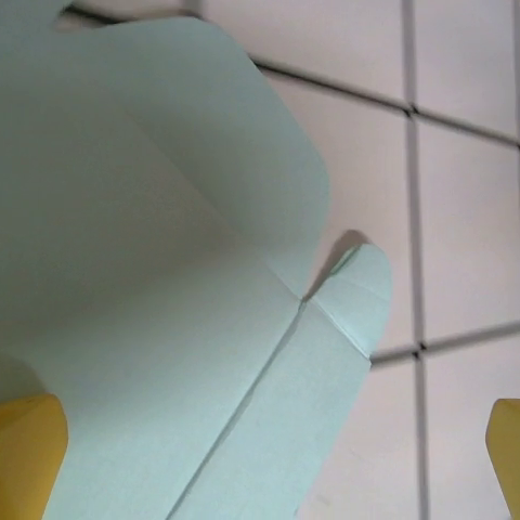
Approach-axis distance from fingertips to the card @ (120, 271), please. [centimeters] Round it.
3 cm.

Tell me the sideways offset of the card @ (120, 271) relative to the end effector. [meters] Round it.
0.04 m left.

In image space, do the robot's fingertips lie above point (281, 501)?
Yes.

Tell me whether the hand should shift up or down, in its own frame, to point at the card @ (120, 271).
Up.

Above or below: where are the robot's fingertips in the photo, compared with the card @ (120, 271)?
Below.

